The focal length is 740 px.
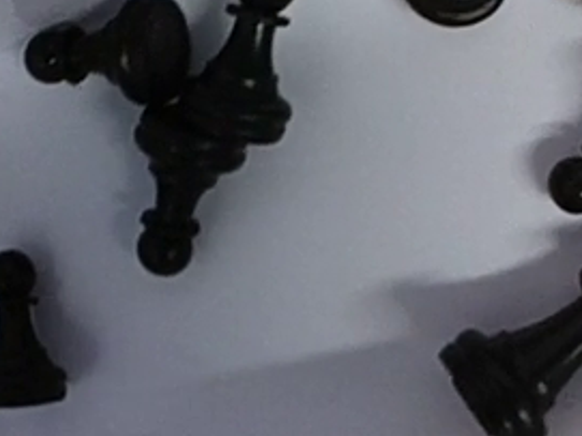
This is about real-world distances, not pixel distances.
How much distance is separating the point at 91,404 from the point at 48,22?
6.1 cm

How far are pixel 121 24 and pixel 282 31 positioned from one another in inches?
0.91

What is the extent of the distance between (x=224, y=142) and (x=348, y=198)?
0.020 m

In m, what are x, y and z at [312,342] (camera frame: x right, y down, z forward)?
(0.003, 0.019, 0.110)

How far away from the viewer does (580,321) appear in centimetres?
9.7

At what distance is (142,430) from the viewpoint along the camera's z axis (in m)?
0.115

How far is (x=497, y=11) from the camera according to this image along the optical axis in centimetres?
10.1

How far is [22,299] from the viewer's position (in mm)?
109

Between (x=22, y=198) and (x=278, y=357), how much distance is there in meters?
0.048

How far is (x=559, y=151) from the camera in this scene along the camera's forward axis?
0.102 meters

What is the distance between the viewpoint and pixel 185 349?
0.370 ft

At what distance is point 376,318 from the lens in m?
0.109

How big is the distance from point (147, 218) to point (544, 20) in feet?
0.212

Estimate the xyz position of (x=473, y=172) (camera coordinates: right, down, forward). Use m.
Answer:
(0.026, -0.007, 0.104)

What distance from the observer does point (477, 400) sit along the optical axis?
9.5cm

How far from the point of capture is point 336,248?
108mm

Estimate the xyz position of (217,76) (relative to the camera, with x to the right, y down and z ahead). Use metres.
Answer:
(-0.010, -0.019, 0.097)

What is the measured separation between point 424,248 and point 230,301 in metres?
0.030
